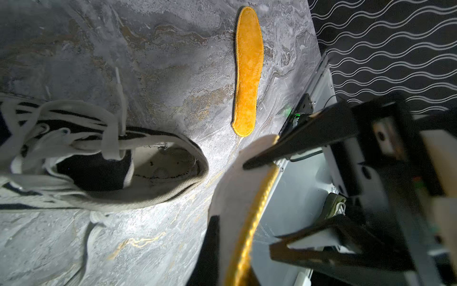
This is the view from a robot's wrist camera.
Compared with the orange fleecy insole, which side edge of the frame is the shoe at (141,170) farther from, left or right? right
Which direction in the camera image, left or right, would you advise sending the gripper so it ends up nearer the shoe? left
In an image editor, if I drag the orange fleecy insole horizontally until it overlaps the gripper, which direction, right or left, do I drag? left
